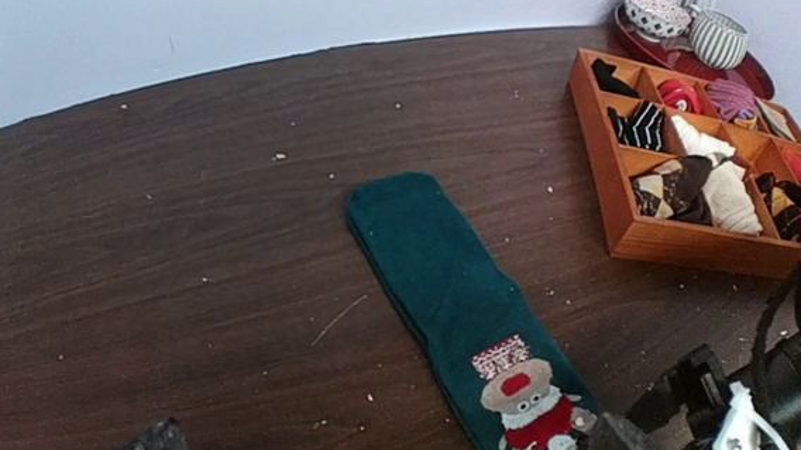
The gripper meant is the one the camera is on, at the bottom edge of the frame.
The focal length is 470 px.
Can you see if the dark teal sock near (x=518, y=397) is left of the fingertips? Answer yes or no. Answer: No
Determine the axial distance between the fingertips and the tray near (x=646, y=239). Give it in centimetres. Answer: 25 centimetres.
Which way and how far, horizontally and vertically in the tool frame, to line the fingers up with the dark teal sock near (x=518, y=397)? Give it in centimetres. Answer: Right: 8 centimetres and down: 14 centimetres.
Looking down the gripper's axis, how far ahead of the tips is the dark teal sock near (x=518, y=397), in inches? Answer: About 6 inches.
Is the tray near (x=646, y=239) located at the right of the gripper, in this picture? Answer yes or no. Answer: Yes
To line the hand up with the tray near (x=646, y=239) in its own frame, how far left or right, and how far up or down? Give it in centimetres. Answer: Right: 21 centimetres and down: 9 centimetres.
